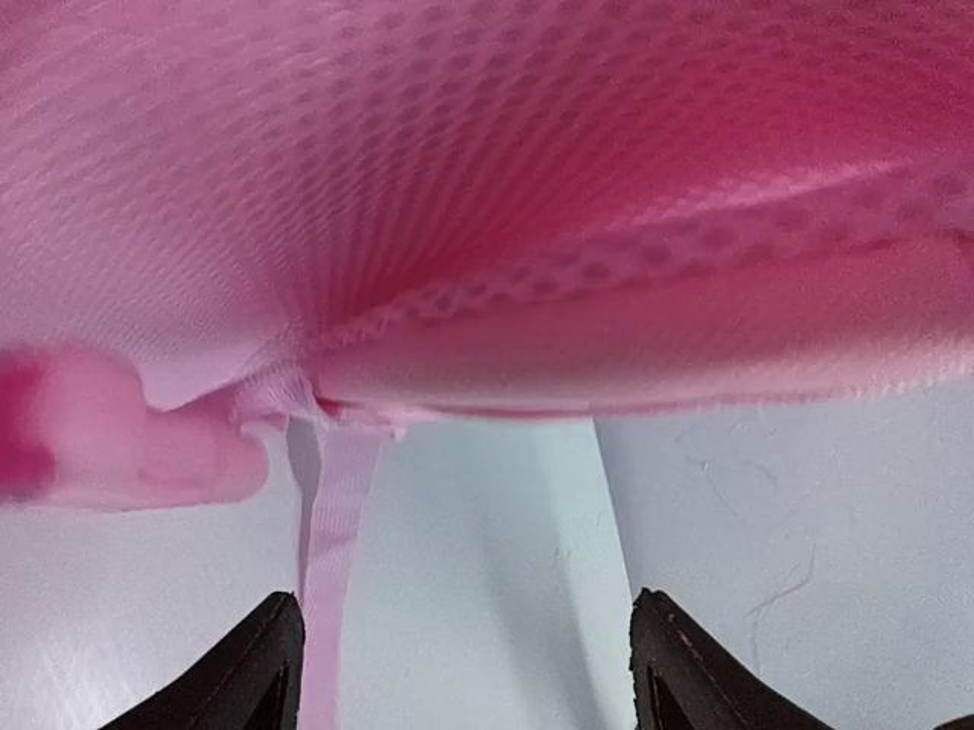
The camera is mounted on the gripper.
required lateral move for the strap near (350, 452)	Left.
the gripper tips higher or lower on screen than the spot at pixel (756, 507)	Lower.
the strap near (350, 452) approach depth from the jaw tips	16.0 centimeters.
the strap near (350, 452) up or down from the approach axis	Down.
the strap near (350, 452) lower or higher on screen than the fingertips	Higher.
